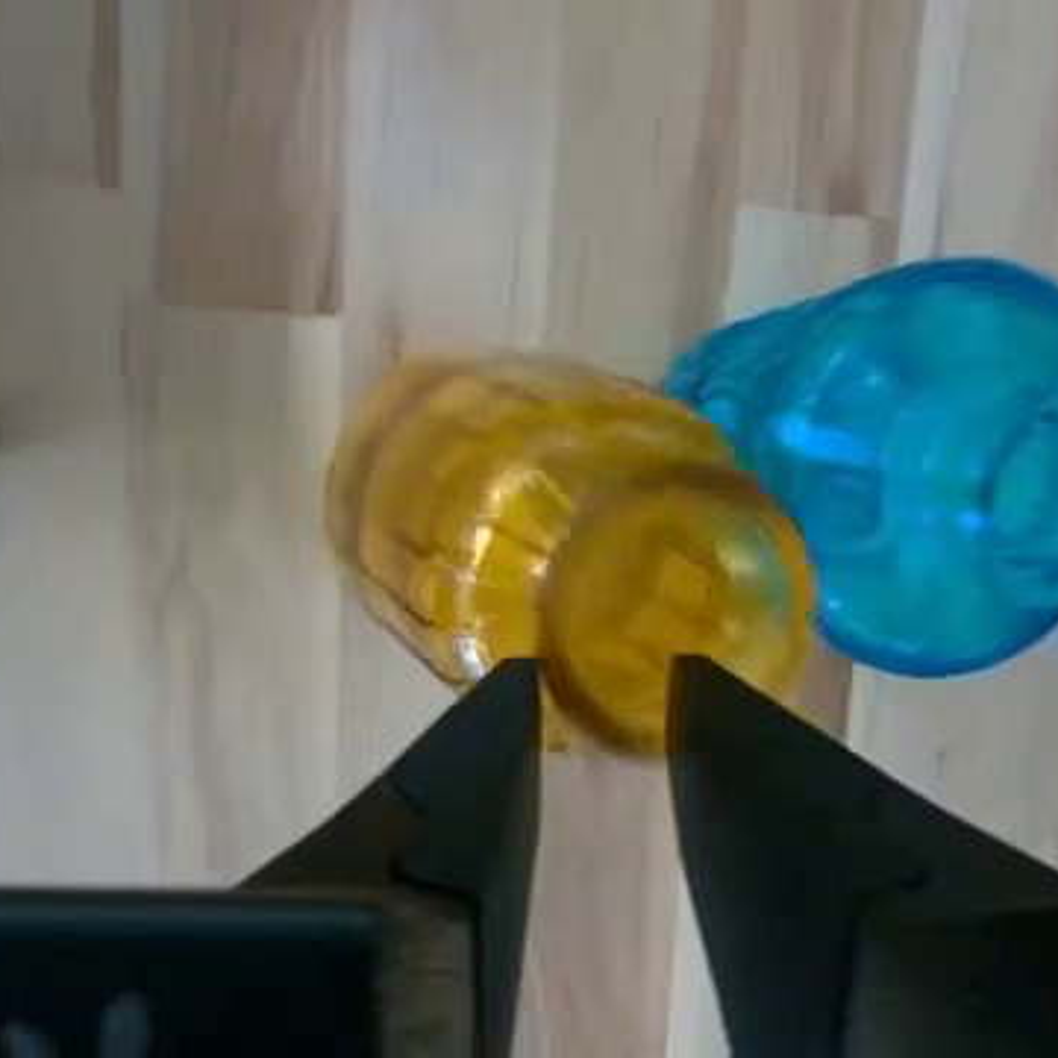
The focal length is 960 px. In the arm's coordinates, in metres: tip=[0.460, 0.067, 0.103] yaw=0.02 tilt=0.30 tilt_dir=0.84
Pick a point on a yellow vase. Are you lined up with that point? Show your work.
Yellow vase: pixel (559, 533)
Going straight down, the gripper lands at: (617, 703)
Error right in the image ~ -0.007 m
Error up in the image ~ 0.020 m
Image right, in the arm's axes = (cos(yaw), sin(yaw)) = (cos(0.02), sin(0.02)) = (1.000, 0.020)
Image up, in the arm's axes = (-sin(yaw), cos(yaw)) = (-0.020, 1.000)
Move = error right * image right + error up * image up = -0.007 * (1.000, 0.020) + 0.020 * (-0.020, 1.000) = (-0.007, 0.020) m
Target = tip + move = (0.460, 0.067) + (-0.007, 0.020) = (0.453, 0.087) m
Distance to move = sqrt((-0.007)**2 + 0.020**2) = 0.021 m
Lined up (within 0.02 m)? 0.021 >= 0.02, so no
